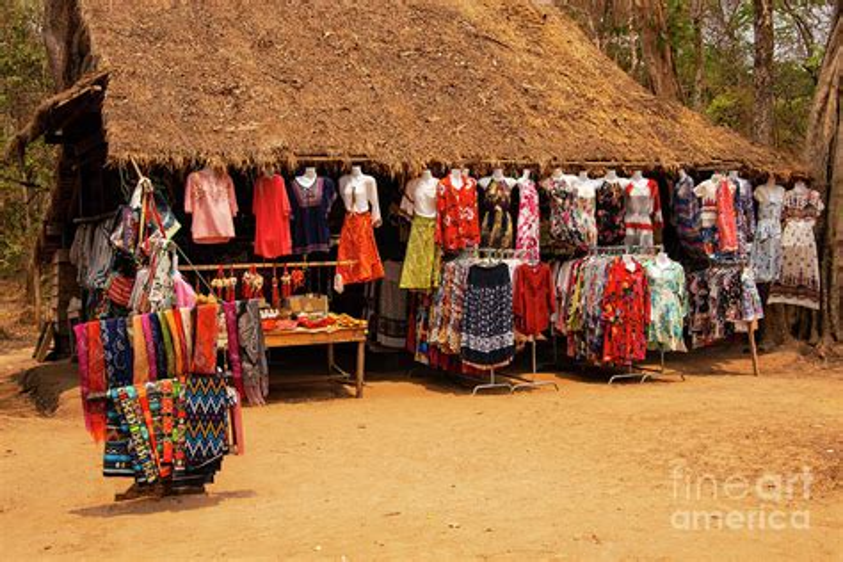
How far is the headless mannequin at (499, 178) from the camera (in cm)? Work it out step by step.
Opposite edges: (477, 181), (517, 181)
Actual size ≈ 41.1 cm
Apparent size = 517 - 477 = 40 px
Focal length ≈ 970 px
Depth = focal length × actual size / apparent size = 970 × 41.1 / 40 = 996.7 cm
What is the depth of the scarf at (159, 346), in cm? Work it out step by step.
Opposite edges: (156, 312), (164, 378)
Actual size ≈ 39.2 cm
Apparent size = √((164 - 156)² + (378 - 312)²) = 66 px
Depth = focal length × actual size / apparent size = 970 × 39.2 / 66 = 576.1 cm
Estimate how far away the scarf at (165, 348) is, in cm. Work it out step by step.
Opposite edges: (163, 311), (168, 377)
Actual size ≈ 39.3 cm
Apparent size = √((168 - 163)² + (377 - 311)²) = 66 px
Depth = focal length × actual size / apparent size = 970 × 39.3 / 66 = 577.6 cm
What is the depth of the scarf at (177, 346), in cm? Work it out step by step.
Opposite edges: (172, 309), (182, 375)
Actual size ≈ 39.4 cm
Apparent size = √((182 - 172)² + (375 - 309)²) = 67 px
Depth = focal length × actual size / apparent size = 970 × 39.4 / 67 = 570.4 cm
